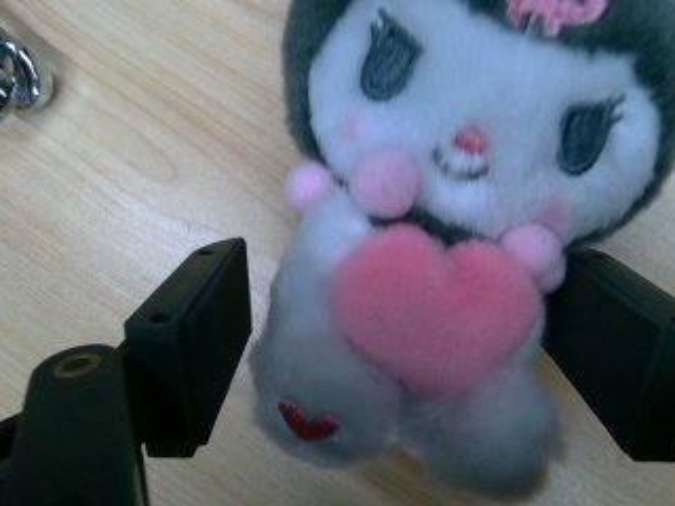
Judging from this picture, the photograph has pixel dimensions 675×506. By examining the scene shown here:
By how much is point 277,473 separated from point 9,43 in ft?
0.44

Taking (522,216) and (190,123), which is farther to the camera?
(190,123)

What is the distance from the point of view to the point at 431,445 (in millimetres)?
66

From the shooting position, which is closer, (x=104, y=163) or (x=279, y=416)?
(x=279, y=416)

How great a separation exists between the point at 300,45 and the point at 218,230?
64 millimetres

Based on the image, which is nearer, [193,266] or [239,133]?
[193,266]

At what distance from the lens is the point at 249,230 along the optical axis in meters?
0.12

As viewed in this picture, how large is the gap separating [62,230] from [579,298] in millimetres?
134

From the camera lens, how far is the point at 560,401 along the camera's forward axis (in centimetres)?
10.9

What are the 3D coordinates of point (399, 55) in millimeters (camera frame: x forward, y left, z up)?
(66, -9, 29)

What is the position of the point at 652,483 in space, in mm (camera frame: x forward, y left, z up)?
(106, -75, -55)

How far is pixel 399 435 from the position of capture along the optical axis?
62 millimetres

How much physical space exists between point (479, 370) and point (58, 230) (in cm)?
12.5

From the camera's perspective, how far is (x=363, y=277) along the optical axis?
2.53 inches

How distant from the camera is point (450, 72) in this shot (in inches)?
2.54

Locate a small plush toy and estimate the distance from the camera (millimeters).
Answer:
(437,264), 64 millimeters

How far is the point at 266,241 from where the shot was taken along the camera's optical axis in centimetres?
12.2

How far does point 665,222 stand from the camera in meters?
0.10
